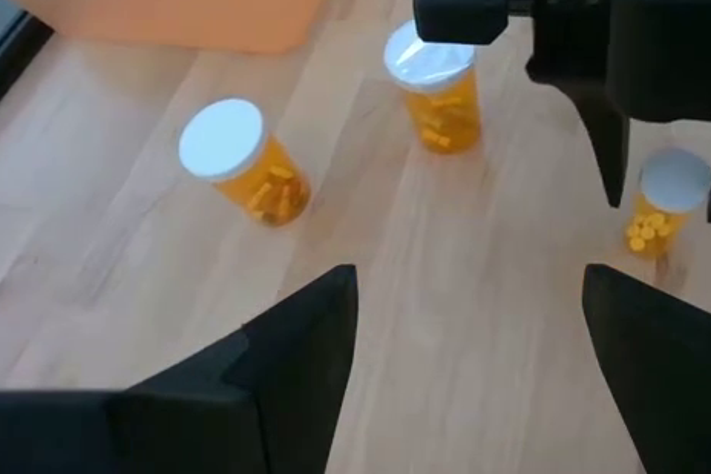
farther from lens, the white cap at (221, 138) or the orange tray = The orange tray
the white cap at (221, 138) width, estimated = 44 millimeters
